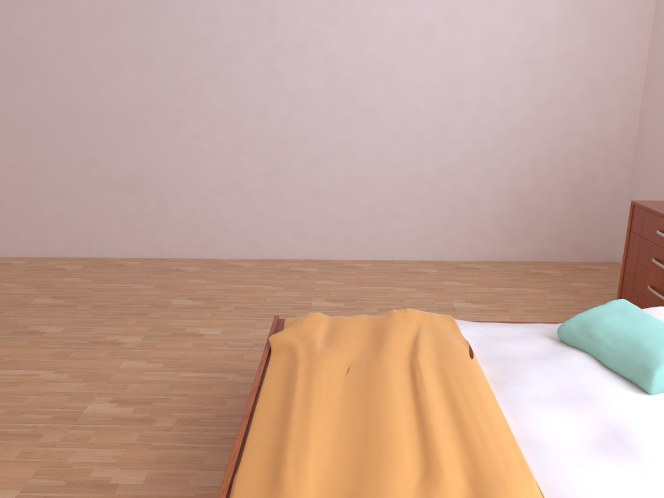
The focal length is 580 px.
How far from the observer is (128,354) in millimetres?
2690

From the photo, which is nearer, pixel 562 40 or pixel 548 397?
pixel 548 397

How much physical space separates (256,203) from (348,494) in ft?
9.59

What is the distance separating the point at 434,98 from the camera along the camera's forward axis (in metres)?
3.80

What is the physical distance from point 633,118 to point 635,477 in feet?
10.1

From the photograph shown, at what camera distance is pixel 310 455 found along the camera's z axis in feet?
4.68

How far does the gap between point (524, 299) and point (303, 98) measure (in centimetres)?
190

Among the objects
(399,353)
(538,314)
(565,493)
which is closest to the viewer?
(565,493)

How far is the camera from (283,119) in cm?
387

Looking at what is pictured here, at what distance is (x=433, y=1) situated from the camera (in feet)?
11.9

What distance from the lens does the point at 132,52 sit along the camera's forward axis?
12.4ft

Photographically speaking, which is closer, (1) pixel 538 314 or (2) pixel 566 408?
(2) pixel 566 408

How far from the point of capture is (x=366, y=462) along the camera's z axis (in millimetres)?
1398

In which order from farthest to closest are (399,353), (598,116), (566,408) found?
(598,116) > (399,353) > (566,408)

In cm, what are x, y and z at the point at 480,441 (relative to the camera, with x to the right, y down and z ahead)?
(38, 49, 146)

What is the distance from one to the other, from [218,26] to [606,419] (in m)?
3.22

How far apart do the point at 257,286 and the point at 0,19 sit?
2417 mm

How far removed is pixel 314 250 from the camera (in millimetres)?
4115

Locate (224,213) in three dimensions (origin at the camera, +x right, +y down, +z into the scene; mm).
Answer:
(-757, -254, 4055)

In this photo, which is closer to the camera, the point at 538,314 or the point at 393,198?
the point at 538,314

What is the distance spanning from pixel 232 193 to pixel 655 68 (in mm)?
2854

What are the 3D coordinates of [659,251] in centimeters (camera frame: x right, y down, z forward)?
(159, 1, 279)

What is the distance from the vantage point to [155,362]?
2.61 metres
